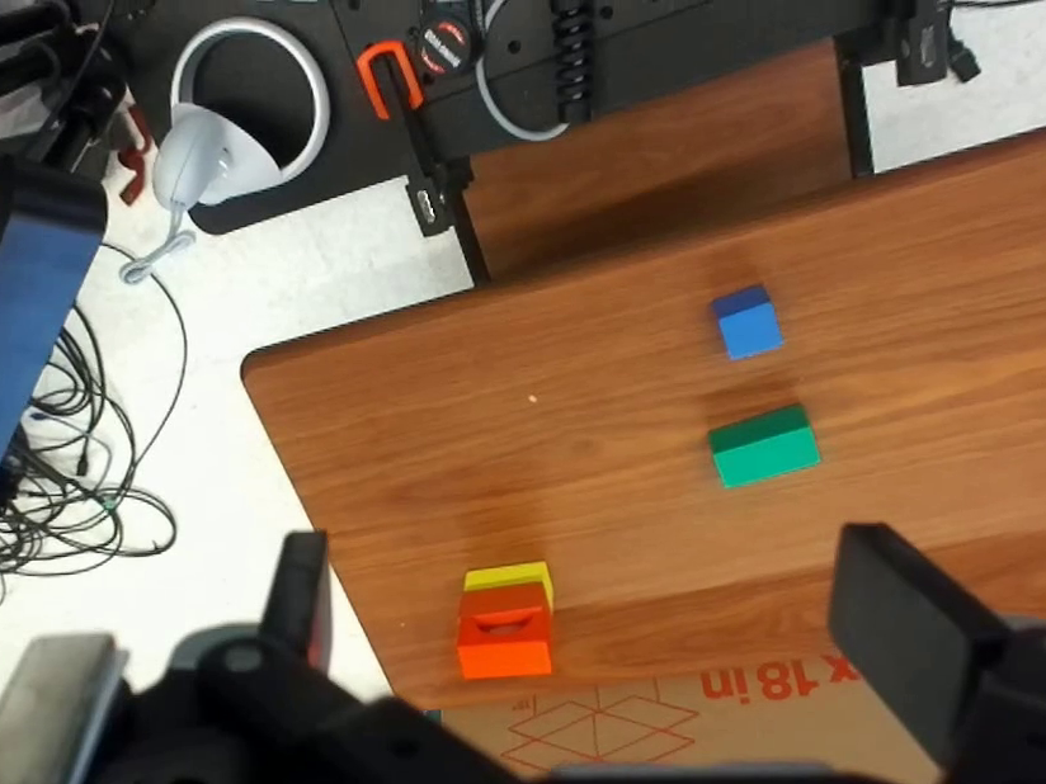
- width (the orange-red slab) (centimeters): 6.7
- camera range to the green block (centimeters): 59.0
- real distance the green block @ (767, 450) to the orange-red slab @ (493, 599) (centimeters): 22.4
